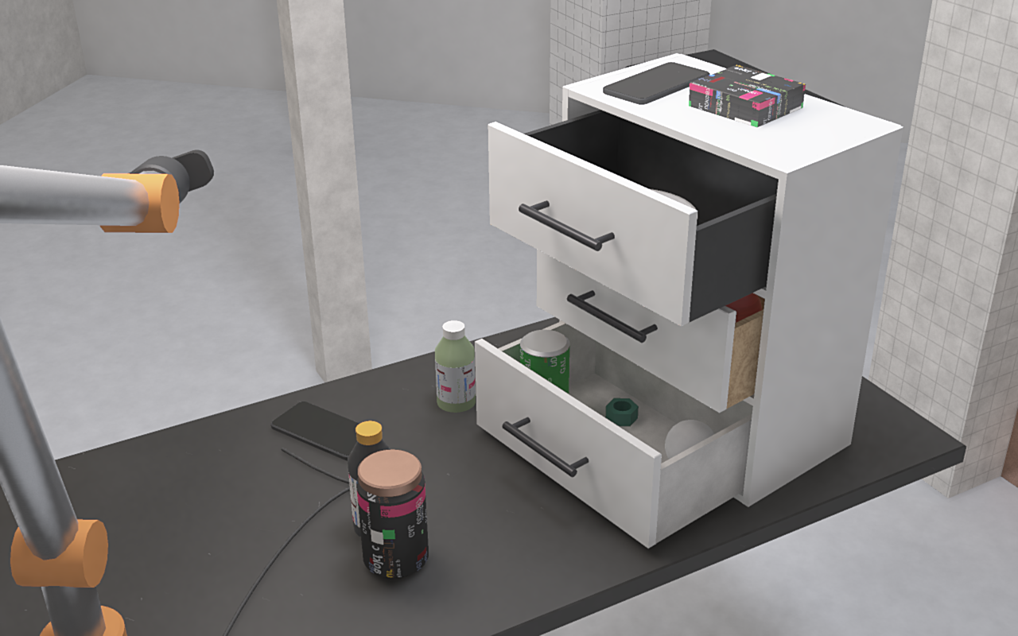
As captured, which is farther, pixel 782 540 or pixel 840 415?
pixel 782 540

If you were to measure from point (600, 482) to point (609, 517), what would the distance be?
45 mm

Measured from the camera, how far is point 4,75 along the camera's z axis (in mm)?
4784

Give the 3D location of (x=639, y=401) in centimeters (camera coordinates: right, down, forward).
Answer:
(18.2, 11.7, 167.6)

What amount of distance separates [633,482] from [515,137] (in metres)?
0.424

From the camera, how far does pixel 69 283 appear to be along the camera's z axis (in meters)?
3.631

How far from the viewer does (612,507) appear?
144.3 cm

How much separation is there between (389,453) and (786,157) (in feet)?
1.819

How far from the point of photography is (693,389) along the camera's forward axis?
1.418 meters

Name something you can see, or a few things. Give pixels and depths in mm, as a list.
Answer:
- bottle (455, 370): 1645 mm

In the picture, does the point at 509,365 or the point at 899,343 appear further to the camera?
the point at 899,343

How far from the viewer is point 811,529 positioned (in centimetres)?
261.8

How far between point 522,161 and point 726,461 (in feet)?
1.435

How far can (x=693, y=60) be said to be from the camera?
63.01 inches

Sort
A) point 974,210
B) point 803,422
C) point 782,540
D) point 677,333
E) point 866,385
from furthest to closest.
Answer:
point 782,540 > point 974,210 > point 866,385 > point 803,422 > point 677,333

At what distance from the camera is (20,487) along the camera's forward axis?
3.658 ft

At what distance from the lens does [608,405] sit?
1.634m

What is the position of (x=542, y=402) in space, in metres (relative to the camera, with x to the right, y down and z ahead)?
(0.042, 0.105, 1.488)
